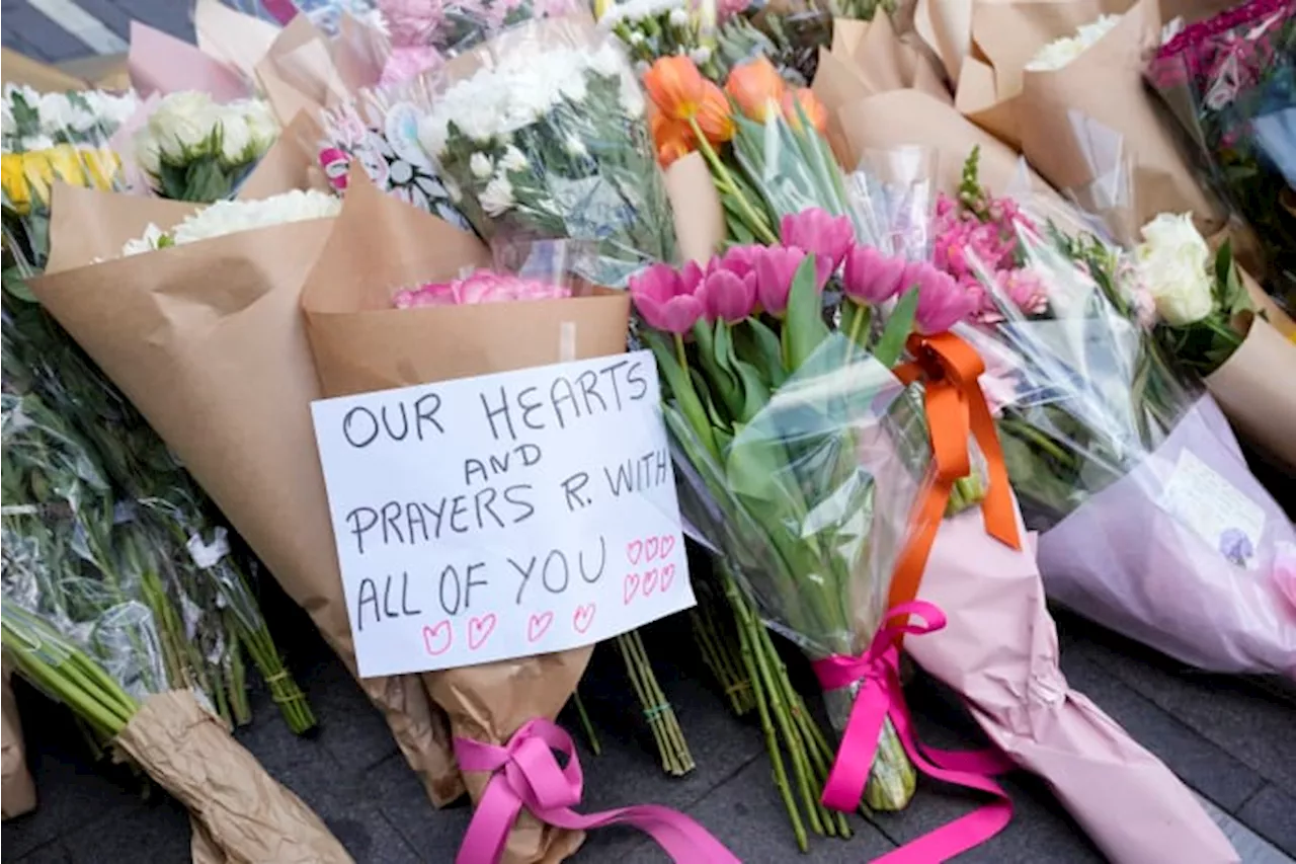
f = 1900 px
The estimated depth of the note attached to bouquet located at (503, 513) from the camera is 139.7 centimetres.
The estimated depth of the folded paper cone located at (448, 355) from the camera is 138.1 centimetres.
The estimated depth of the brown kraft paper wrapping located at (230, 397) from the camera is 142.1 centimetres.
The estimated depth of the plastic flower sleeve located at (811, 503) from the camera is 142.2 centimetres.
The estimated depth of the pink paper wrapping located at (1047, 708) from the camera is 146.5 centimetres.
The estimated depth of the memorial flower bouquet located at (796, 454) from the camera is 142.6 centimetres.
